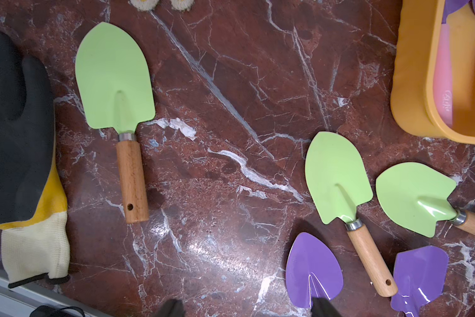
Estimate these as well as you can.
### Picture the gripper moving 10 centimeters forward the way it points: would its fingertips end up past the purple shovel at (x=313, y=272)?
no

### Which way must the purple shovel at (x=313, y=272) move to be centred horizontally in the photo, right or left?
left

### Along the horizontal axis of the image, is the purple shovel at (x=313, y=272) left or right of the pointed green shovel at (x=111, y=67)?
right

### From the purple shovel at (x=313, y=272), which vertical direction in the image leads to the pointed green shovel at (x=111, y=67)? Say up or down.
up

